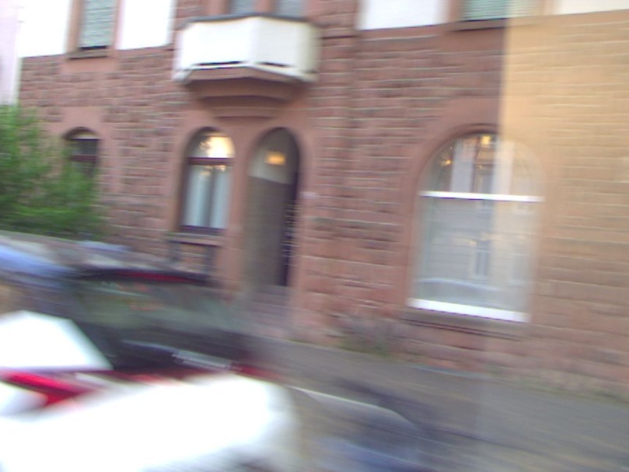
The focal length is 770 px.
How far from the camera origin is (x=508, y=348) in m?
11.3

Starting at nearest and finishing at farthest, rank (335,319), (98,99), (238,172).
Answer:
1. (335,319)
2. (238,172)
3. (98,99)

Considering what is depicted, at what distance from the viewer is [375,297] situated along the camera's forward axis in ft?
41.7

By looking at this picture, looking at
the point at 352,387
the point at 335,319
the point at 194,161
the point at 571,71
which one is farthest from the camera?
the point at 194,161

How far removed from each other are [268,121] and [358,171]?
2096mm

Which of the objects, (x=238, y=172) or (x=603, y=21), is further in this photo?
(x=238, y=172)

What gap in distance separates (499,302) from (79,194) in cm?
821

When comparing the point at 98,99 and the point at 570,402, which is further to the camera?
the point at 98,99

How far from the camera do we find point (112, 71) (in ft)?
56.8

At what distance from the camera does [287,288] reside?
1545 cm

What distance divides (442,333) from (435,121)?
3.29m

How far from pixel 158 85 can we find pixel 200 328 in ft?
43.3

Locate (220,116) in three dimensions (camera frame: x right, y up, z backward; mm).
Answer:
(-1748, 2159, -14877)

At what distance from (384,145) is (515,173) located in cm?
223

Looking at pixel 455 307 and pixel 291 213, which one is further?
pixel 291 213

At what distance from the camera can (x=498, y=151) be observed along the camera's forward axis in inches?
492

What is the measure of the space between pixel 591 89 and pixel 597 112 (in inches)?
2.8

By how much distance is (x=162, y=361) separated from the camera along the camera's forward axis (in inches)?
135

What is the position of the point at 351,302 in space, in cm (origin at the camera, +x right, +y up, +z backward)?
(64, -108, -1300)

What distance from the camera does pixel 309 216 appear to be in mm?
13594

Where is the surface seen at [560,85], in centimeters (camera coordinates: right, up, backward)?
(41, 24, -127)

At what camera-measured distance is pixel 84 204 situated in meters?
16.3

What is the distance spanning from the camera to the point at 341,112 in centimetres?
1348
